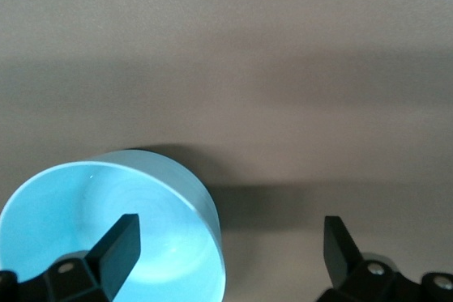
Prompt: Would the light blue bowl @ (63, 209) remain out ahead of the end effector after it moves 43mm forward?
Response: no

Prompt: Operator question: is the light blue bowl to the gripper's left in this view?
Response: yes

